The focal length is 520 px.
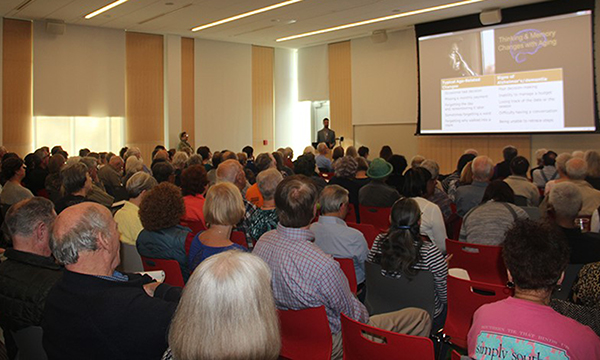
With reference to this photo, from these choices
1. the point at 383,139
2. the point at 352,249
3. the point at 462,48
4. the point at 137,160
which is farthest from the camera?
the point at 383,139

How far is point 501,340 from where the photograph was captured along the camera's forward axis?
202cm

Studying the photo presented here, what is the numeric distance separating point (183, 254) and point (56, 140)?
10645mm

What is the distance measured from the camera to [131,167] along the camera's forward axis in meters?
7.29

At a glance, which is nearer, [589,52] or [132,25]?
[589,52]

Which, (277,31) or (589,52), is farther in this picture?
(277,31)

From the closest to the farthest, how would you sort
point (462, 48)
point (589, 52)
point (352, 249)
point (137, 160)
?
1. point (352, 249)
2. point (137, 160)
3. point (589, 52)
4. point (462, 48)

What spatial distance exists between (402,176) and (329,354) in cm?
479

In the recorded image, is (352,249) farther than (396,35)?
No

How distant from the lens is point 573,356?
1896mm

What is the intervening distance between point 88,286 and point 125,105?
1266cm

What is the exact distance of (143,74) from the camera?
14078 millimetres

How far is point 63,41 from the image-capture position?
12.7 m

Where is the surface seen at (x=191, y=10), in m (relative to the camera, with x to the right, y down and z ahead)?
(-2.37, -3.70, 11.38)

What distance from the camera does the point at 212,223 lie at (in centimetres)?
361

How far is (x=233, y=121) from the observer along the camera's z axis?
15.7 m

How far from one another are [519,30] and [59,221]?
11361 millimetres

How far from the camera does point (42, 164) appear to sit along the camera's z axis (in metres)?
7.96

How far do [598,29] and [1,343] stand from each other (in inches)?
460

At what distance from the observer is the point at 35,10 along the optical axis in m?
11.1

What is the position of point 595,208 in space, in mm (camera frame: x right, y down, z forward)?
(2996, 289, 5277)

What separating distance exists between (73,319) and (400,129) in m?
13.0

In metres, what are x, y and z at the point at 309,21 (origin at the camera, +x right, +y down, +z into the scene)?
(0.23, -3.83, 12.57)
